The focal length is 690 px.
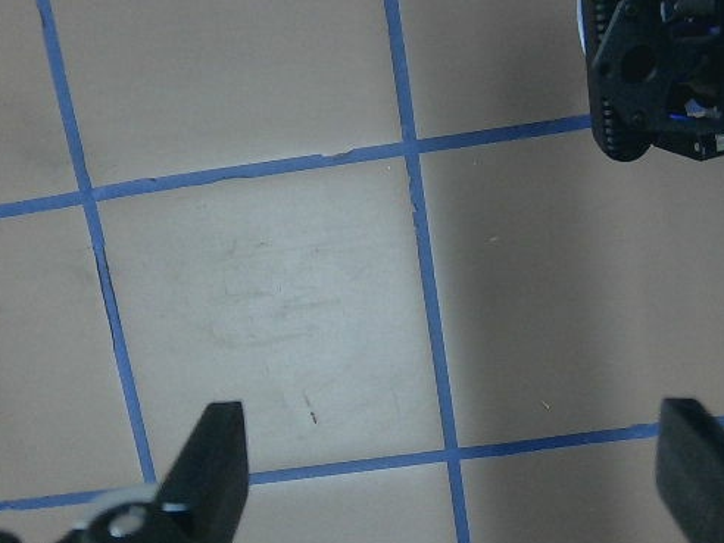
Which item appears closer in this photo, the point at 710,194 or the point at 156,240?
the point at 710,194

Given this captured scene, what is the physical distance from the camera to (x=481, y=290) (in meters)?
0.509

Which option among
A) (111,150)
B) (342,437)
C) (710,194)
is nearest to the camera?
(710,194)

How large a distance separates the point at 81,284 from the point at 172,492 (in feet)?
1.510

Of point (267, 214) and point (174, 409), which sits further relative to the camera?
point (174, 409)

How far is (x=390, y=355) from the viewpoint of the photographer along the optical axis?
526 mm

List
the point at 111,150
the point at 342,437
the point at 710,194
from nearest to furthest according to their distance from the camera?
the point at 710,194, the point at 111,150, the point at 342,437

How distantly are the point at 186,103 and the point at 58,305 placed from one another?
18.5 cm

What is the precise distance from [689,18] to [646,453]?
1.198ft

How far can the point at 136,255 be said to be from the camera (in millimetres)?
526

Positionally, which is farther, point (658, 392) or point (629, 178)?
point (658, 392)

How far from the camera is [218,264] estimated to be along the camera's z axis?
0.522 meters

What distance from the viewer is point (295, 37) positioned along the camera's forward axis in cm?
48.0

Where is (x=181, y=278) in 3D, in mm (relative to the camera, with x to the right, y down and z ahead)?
(-135, 5, 527)

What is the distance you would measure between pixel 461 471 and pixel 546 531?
8.6cm

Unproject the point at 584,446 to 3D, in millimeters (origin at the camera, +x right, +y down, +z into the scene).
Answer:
(172, 136, 529)

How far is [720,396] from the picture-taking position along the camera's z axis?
1.673 ft

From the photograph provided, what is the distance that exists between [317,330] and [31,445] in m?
0.251

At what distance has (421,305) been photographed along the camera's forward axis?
0.515 m

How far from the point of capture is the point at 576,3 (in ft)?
1.501

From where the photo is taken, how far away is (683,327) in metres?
0.501

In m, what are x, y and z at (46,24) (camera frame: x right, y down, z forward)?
(-0.223, -0.175, 0.493)

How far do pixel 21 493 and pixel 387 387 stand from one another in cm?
31.3
